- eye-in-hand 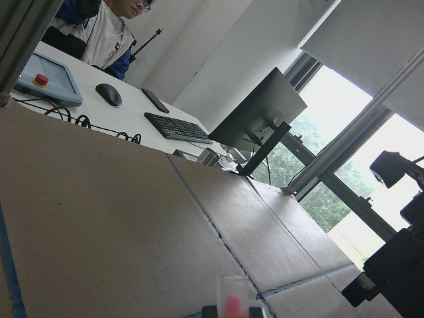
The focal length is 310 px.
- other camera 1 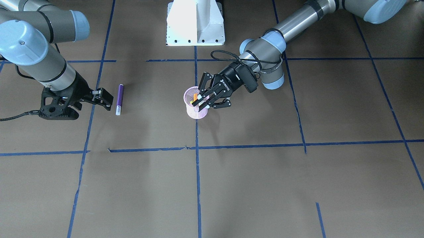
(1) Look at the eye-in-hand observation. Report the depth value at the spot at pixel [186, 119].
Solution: Somewhere near 1604 mm.
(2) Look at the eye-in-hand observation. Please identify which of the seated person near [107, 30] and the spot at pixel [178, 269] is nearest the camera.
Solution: The spot at pixel [178, 269], it seems.
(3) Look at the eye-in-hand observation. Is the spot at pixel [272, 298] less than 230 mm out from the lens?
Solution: No.
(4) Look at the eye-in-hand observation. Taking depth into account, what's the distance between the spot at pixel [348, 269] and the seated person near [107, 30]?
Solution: Close to 1499 mm.
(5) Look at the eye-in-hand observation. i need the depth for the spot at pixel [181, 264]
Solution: That's 474 mm.
